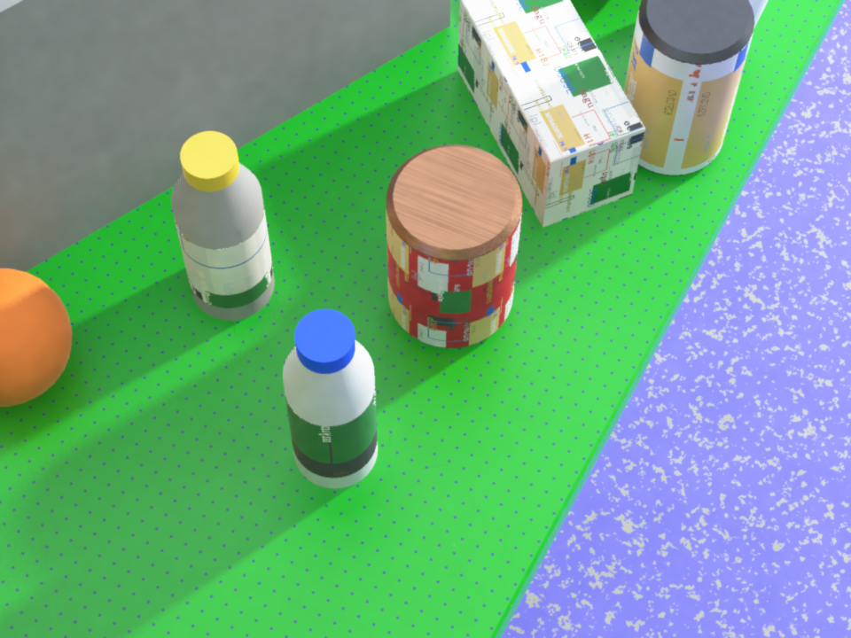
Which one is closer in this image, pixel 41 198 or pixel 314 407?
pixel 314 407

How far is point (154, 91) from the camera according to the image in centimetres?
98.2

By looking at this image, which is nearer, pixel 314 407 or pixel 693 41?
pixel 314 407

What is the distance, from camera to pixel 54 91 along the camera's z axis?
92.6 centimetres

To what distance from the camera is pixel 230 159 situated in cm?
91.2

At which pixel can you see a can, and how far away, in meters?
(686,78), 0.981 meters

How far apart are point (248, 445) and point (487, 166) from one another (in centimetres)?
20.9

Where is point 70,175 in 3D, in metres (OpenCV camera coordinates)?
(-0.204, -0.082, 0.992)

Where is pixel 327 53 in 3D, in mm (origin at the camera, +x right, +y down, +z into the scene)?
(-60, -163, 1062)

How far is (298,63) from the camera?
1050mm

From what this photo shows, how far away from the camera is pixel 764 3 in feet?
3.483

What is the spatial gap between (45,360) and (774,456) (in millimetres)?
1093

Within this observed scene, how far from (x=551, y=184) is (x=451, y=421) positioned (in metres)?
0.151

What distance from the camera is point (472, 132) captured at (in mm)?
1087

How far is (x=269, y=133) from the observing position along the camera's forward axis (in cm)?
108.6

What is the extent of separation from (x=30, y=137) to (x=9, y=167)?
0.022 meters

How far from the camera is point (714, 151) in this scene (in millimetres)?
1063

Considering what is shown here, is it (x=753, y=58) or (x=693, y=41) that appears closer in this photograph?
(x=693, y=41)
